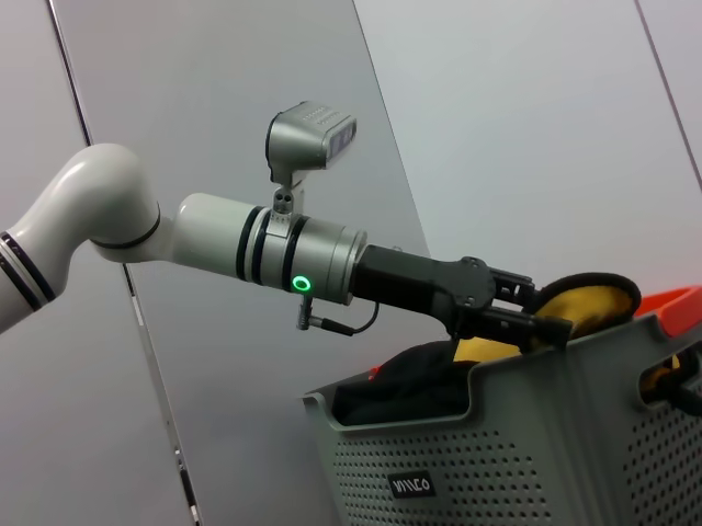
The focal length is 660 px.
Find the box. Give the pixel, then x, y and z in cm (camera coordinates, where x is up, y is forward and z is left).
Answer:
(527, 449), at (-13.6, 49.0, -12.4)

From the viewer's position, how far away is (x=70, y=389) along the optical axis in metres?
0.686

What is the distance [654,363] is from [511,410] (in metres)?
0.128

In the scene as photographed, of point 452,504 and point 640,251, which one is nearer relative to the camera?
point 452,504

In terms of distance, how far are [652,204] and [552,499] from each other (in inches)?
14.76

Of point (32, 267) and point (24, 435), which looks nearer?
point (32, 267)

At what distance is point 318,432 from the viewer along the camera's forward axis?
0.697 m

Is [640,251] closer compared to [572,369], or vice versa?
[572,369]

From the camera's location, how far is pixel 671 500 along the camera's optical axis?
50.5 cm

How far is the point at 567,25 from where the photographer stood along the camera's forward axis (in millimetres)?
758

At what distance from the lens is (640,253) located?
2.385 feet

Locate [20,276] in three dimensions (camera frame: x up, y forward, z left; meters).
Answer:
(-0.008, 0.427, 0.215)

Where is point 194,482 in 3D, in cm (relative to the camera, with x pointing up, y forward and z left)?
(-23.6, 72.2, 17.7)

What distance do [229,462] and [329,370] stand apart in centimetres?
16.8

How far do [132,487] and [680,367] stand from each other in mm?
541

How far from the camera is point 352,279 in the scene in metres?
0.476

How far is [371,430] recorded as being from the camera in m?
0.614

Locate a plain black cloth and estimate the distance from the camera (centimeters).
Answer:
(406,382), 60.4 centimeters

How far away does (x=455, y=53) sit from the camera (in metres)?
0.873

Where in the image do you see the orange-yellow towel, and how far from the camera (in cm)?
(598, 302), 50.3 cm
